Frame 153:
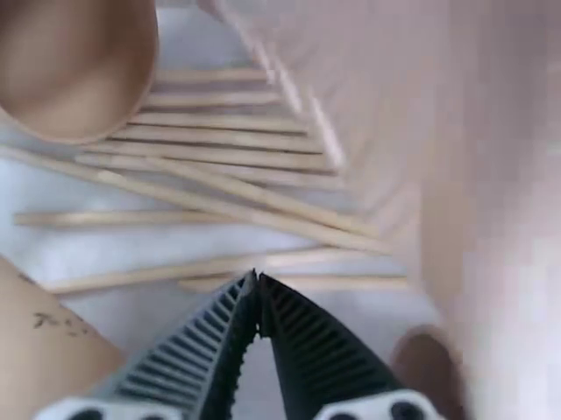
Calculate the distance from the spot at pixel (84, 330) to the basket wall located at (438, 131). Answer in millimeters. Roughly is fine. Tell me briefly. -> Estimated: 125 mm.
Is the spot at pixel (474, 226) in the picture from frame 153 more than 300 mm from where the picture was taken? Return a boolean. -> false
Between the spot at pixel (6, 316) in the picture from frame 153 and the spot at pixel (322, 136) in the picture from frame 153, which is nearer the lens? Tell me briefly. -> The nearer one is the spot at pixel (6, 316) in the picture from frame 153.
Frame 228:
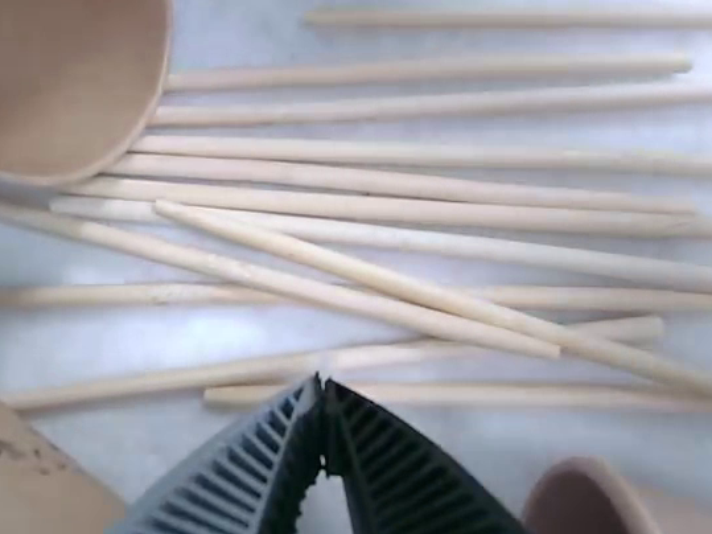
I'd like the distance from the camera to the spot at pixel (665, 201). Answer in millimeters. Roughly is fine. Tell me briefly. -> I'd say 139 mm.
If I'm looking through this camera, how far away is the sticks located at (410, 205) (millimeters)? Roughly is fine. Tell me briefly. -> Around 146 mm.
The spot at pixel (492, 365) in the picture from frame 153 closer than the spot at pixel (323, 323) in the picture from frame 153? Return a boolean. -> false
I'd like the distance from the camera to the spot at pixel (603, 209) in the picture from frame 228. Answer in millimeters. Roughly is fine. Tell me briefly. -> Approximately 141 mm.
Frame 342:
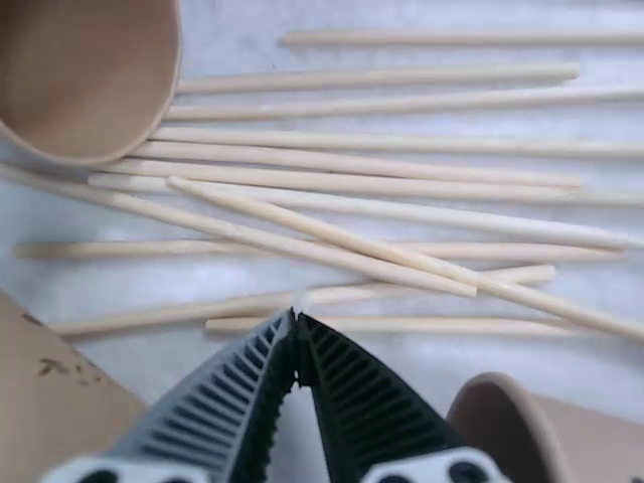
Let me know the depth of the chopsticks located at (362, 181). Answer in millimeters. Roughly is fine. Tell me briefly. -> Close to 145 mm.
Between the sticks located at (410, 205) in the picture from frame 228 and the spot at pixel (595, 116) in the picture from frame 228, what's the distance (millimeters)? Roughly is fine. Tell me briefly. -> Close to 49 mm.
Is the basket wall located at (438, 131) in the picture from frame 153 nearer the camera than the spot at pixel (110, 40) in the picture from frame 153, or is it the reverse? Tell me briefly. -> Pretty sure it's the basket wall located at (438, 131) in the picture from frame 153.
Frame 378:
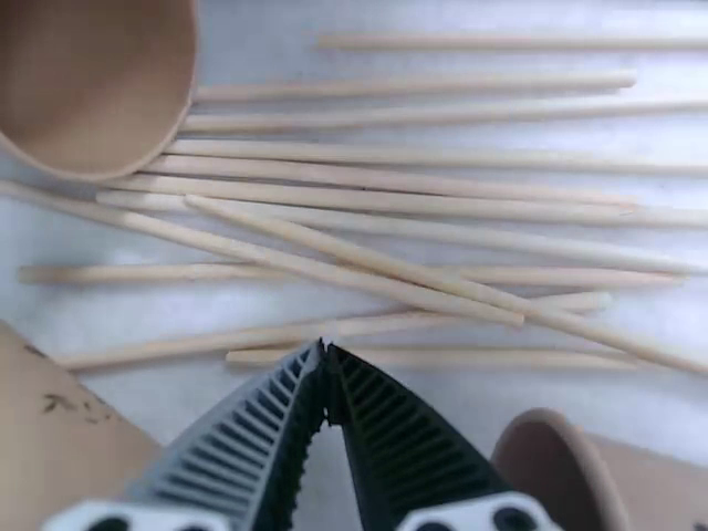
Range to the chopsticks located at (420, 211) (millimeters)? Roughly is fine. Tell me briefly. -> It's 144 mm away.
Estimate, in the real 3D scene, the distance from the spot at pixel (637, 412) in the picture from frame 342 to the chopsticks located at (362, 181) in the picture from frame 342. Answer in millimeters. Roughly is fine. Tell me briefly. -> Around 101 mm.
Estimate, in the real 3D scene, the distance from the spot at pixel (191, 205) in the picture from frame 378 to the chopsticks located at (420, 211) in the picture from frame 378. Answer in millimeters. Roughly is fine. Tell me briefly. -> Best guess: 69 mm.
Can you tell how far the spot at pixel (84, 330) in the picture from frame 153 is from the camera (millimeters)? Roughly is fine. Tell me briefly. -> 109 mm or so.
